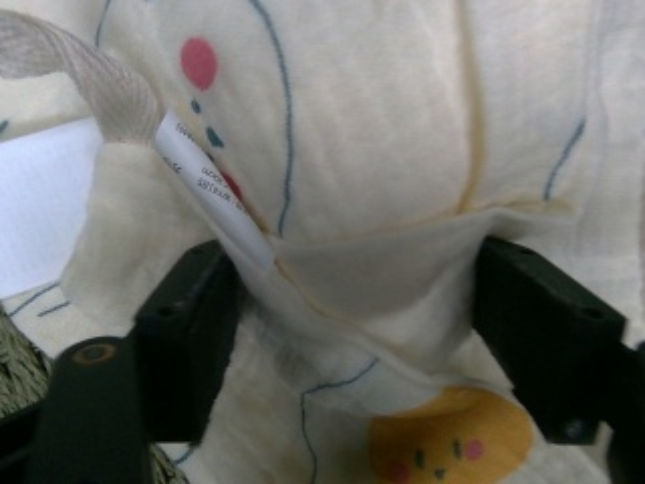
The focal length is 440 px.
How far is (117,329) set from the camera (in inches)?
3.90

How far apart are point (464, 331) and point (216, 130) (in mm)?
65

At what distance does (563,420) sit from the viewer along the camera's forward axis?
7.0 centimetres

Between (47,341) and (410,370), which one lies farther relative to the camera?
(47,341)

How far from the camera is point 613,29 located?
92mm

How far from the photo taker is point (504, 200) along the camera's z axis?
0.08m

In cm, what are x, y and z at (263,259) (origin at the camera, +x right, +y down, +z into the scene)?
(-1.2, 0.3, 8.5)

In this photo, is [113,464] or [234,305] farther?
[234,305]

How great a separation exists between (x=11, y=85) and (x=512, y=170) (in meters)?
0.12

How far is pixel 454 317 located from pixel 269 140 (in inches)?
2.04

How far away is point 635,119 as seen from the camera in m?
0.10

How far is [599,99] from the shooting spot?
9.5cm

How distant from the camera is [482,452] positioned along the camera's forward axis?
9.5 centimetres

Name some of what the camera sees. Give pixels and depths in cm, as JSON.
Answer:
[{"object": "cream cloth", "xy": [375, 152], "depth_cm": 8.0}, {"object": "white label", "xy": [1, 212], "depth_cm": 11.1}]

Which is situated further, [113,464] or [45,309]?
[45,309]

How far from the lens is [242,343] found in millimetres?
97

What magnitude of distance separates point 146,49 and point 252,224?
0.04 m

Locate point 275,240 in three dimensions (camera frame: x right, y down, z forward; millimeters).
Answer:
(-9, 0, 84)
